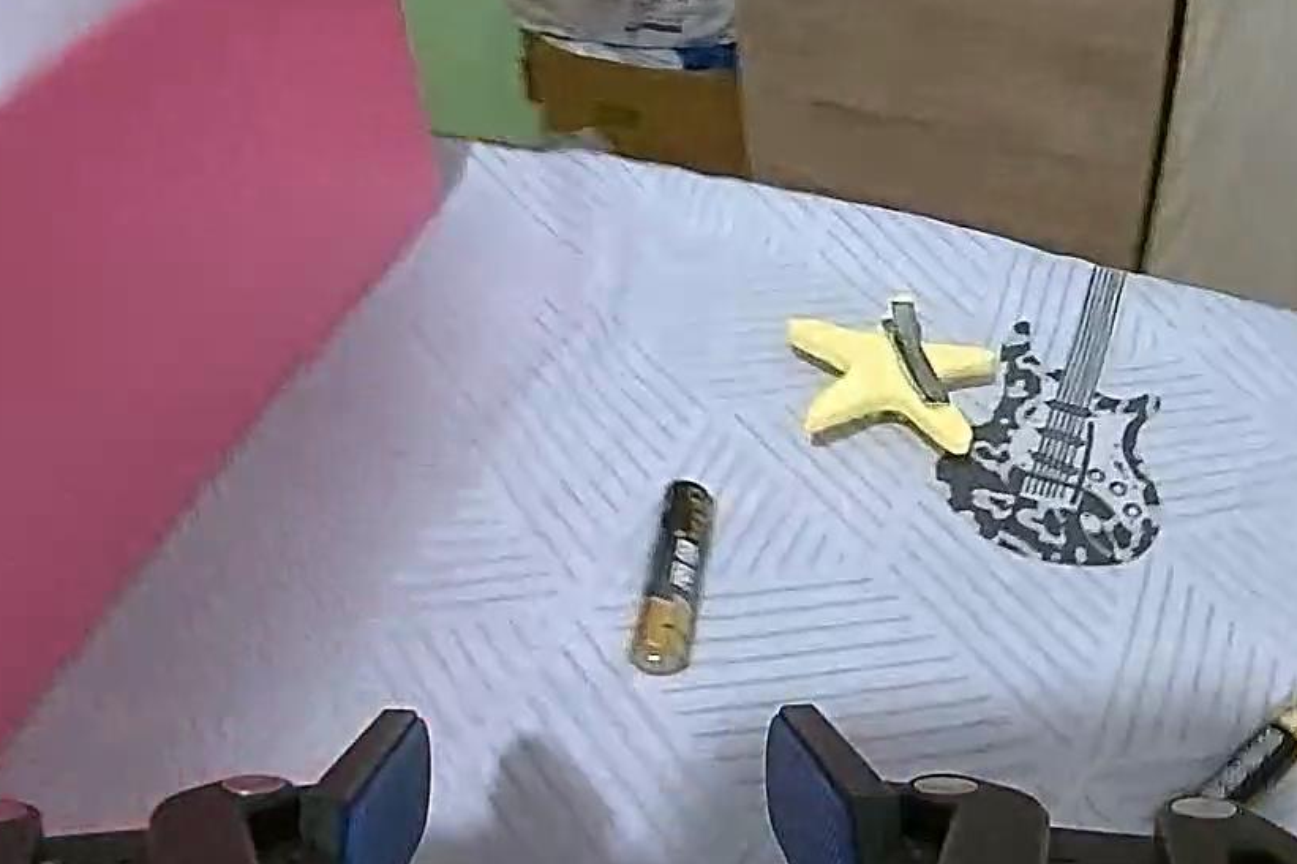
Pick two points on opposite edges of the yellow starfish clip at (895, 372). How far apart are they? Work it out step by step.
Physical span ≈ 4.3 cm
Edge pixels: (812, 364), (991, 383)
Span in the image = √((991 - 812)² + (383 - 364)²) = 180 px
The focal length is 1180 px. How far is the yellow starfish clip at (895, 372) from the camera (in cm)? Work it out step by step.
Distance from the camera = focal length · physical span / span in the image = 1180 · 4.3 / 180 = 28.2 cm
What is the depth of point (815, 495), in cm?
24.7
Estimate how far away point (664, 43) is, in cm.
140.3
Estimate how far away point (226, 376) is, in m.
0.269
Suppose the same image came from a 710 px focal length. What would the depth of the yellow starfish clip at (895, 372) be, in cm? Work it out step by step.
Distance from the camera = focal length · physical span / span in the image = 710 · 4.3 / 180 = 17.0 cm
